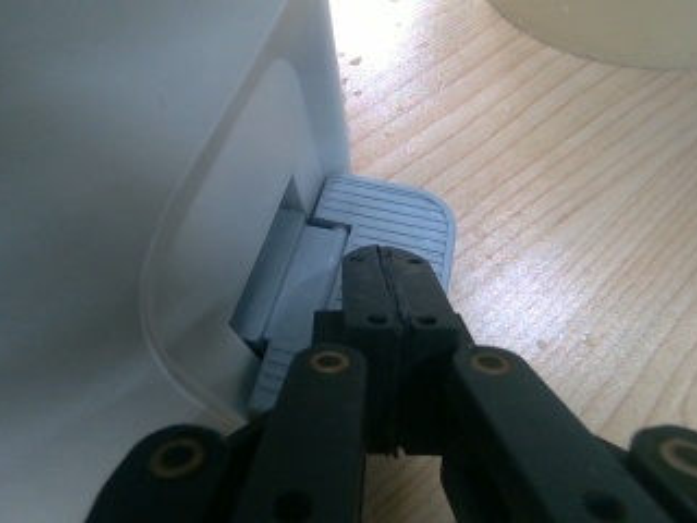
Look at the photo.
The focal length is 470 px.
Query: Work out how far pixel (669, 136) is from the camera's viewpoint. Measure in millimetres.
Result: ~144 mm.
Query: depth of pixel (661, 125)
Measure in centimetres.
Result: ~14.6 cm.
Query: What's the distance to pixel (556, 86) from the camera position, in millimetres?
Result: ~160 mm.
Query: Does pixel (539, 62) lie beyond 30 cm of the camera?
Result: No.
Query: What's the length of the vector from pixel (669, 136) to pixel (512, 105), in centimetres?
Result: ~4.6 cm.
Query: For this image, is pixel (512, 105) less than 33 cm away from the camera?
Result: Yes.
